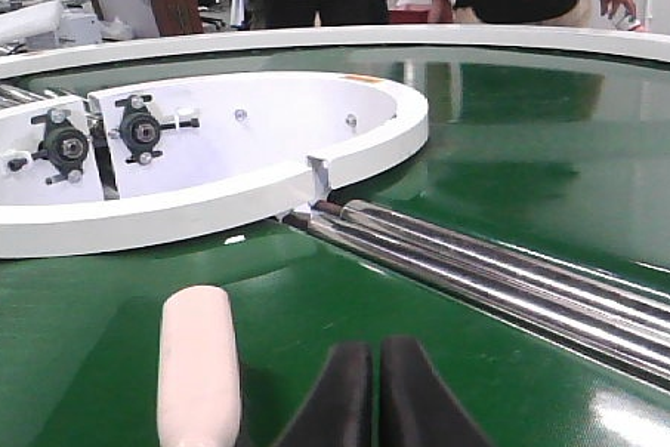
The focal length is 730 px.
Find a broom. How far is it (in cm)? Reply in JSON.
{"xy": [198, 397], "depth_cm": 32.6}
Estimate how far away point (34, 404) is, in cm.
43.2
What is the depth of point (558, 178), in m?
0.739
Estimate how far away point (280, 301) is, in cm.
53.0
